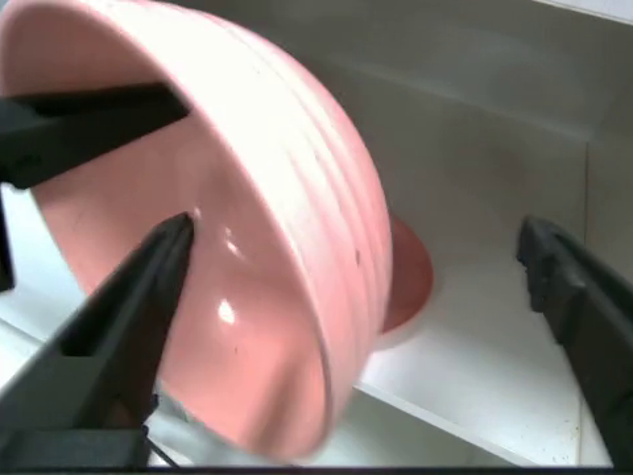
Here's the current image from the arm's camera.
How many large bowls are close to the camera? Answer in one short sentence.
There is one large bowl close to the camera.
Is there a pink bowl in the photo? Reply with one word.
Yes
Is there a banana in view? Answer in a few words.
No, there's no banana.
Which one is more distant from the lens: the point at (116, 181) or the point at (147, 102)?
The point at (116, 181)
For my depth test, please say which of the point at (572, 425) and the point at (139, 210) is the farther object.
The point at (572, 425)
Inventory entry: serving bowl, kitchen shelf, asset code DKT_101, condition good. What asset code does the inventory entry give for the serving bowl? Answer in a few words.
Asset code DKT_101
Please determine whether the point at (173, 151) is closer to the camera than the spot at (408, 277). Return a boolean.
True
